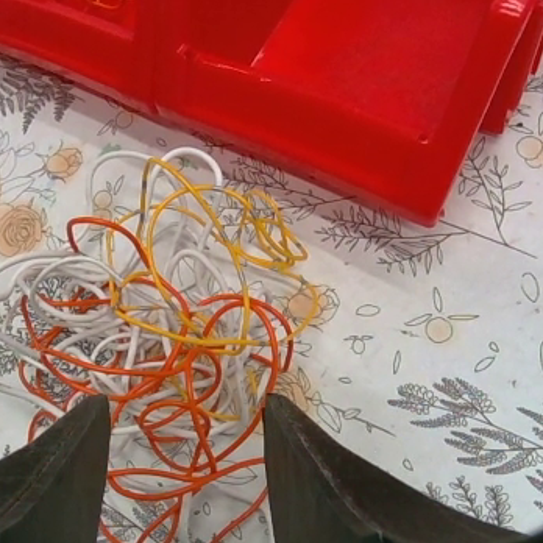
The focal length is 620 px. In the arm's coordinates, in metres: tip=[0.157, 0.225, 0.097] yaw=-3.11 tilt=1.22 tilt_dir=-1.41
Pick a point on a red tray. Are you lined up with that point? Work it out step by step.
Red tray: at (354, 67)
Going straight down, the gripper lands at: (263, 453)
Error right in the image: about 0.046 m
Error up in the image: about 0.157 m
Image right, in the arm's axes = (cos(yaw), sin(yaw)) = (cos(-3.11), sin(-3.11)) = (-1.000, -0.032)
Image up, in the arm's axes = (-sin(yaw), cos(yaw)) = (0.032, -1.000)
Move = error right * image right + error up * image up = 0.046 * (-1.000, -0.032) + 0.157 * (0.032, -1.000) = (-0.041, -0.158) m
Goal = tip + move = (0.157, 0.225) + (-0.041, -0.158) = (0.116, 0.067) m
Distance to move = sqrt((-0.041)^2 + (-0.158)^2) = 0.163 m
Lined up (within 0.02 m)? 0.163 >= 0.02, so no
